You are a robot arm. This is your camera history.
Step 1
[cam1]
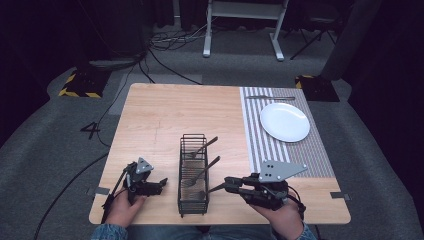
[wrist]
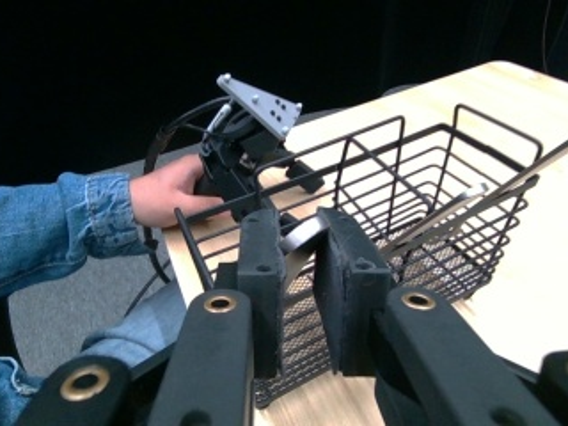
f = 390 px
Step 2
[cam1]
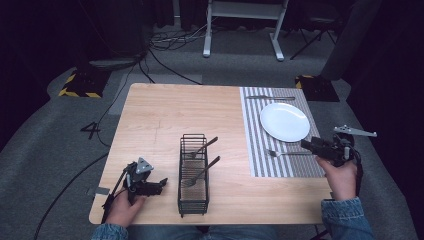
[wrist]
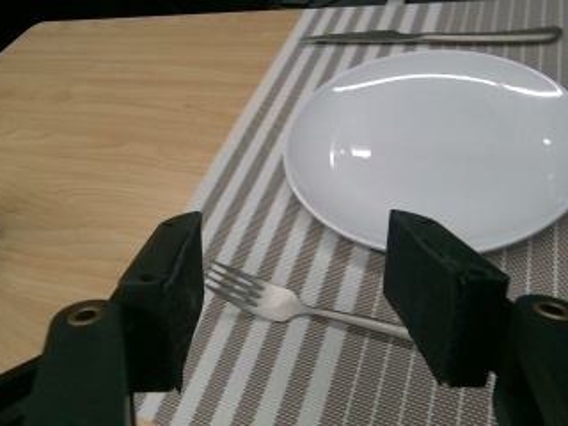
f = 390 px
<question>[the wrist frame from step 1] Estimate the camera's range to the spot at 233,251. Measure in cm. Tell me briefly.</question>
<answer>I'd estimate 37.9 cm.</answer>
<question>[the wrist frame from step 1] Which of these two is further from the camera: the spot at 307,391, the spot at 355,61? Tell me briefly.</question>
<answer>The spot at 355,61 is further.</answer>
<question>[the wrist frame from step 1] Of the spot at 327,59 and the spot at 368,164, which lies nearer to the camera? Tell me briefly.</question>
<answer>It looks like the spot at 368,164 is nearer.</answer>
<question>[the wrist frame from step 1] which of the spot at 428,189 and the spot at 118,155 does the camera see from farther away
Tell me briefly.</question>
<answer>Farther: the spot at 118,155</answer>
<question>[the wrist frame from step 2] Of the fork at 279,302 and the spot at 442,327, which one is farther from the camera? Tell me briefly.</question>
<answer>Looks like the fork at 279,302.</answer>
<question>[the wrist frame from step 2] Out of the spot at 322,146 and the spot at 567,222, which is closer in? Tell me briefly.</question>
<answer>Should be the spot at 567,222.</answer>
